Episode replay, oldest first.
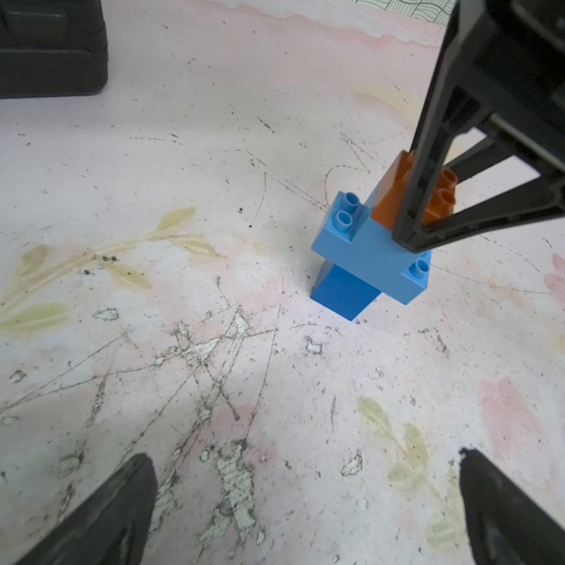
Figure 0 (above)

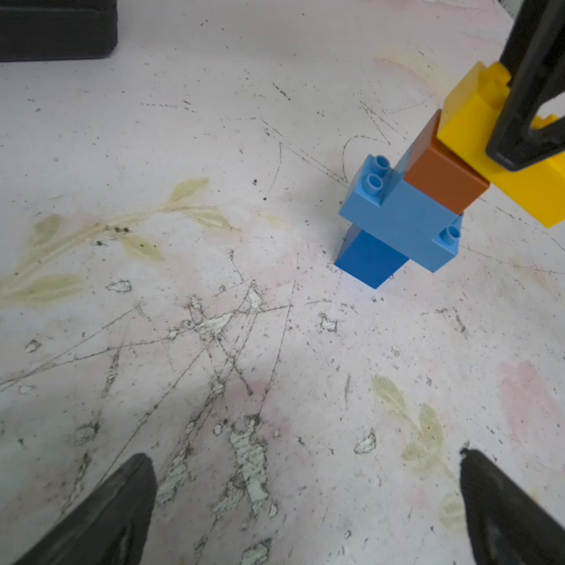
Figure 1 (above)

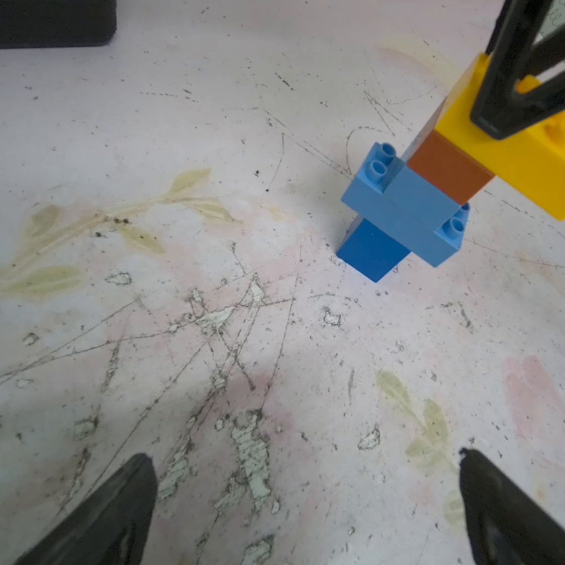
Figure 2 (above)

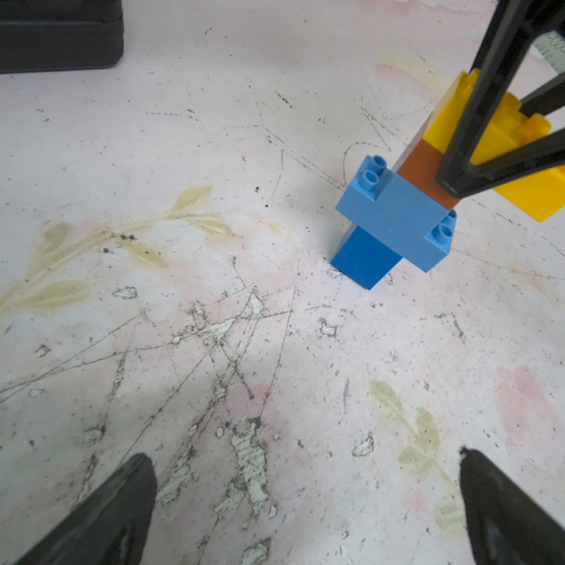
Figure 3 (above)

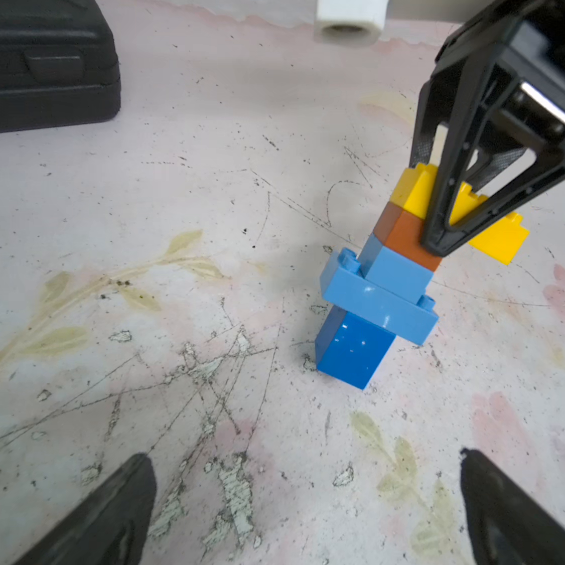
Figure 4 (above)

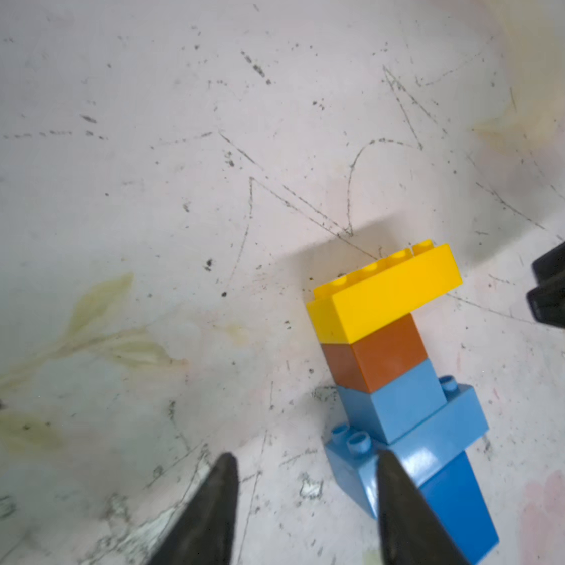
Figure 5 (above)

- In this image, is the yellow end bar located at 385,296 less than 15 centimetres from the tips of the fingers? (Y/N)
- Y
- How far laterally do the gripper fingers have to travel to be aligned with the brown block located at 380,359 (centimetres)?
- 2.9 centimetres right
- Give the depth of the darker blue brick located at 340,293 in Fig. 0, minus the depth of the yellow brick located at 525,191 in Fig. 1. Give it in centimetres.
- 7.1 centimetres
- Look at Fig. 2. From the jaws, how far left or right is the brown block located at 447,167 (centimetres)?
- 5.9 centimetres right
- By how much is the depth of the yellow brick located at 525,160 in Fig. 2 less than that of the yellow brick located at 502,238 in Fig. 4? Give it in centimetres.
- 4.5 centimetres
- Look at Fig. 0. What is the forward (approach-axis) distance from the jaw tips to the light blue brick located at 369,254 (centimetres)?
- Approximately 10.1 centimetres
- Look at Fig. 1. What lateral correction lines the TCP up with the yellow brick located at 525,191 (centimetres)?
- 8.9 centimetres right
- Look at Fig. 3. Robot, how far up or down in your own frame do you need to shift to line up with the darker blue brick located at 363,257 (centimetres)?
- 0.6 centimetres up
